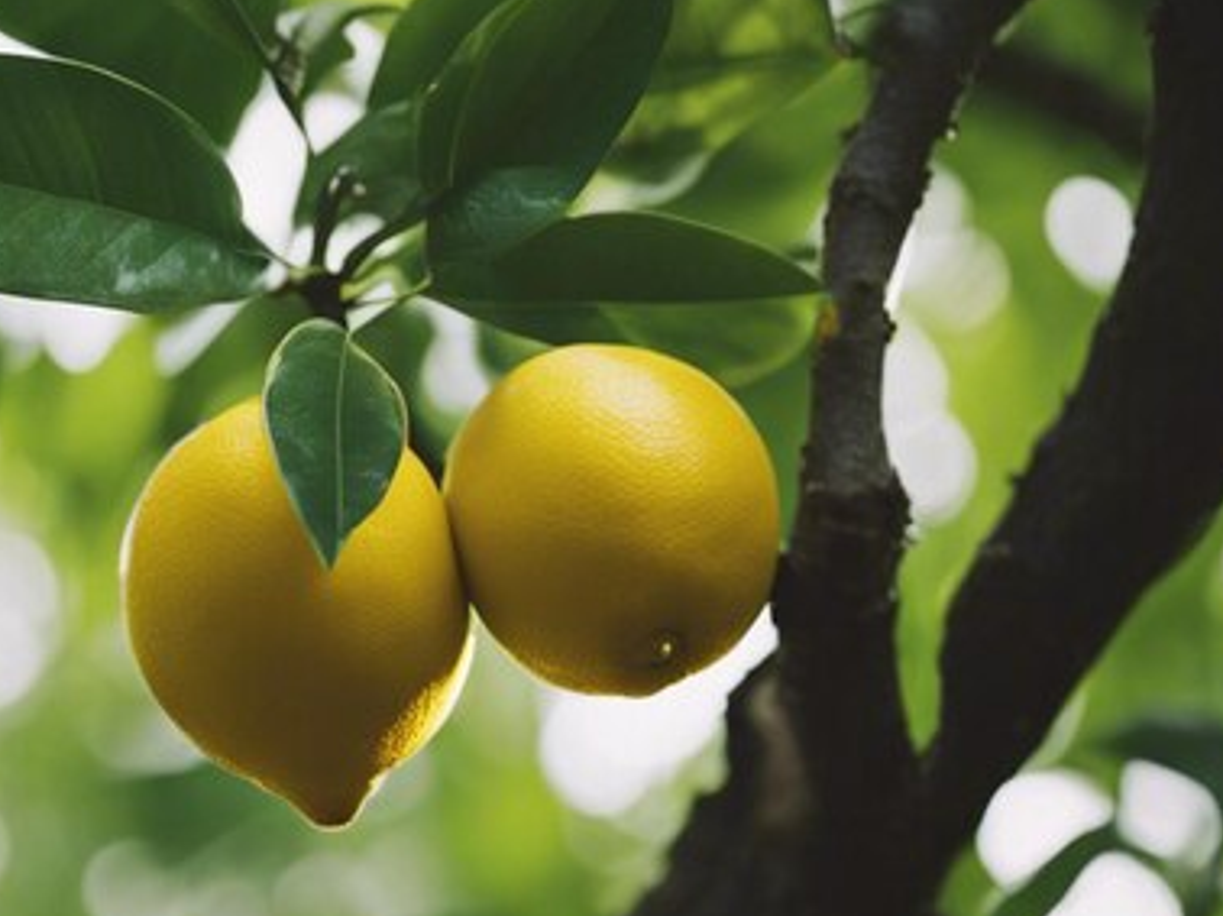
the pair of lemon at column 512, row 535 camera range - 54 cm.
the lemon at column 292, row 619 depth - 53 cm.
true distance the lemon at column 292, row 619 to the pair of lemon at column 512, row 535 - 5 cm.
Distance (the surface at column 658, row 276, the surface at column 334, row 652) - 10 cm.
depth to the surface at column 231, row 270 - 55 cm.
